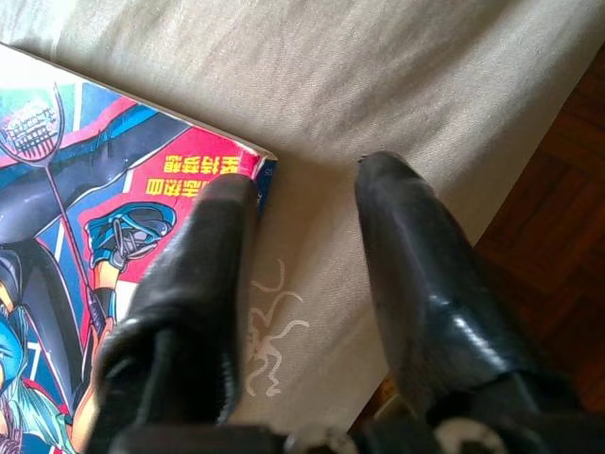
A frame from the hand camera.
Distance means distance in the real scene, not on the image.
The spot at pixel (451,143) is how far from the spot at pixel (279,180)?
Answer:
about 63 millimeters
Which is nearer in depth, the spot at pixel (409,51) or the spot at pixel (36,304)?
Answer:
the spot at pixel (409,51)
Quick check: how far is the spot at pixel (143,246) from the spot at pixel (36,304)?
Answer:
about 58 millimeters
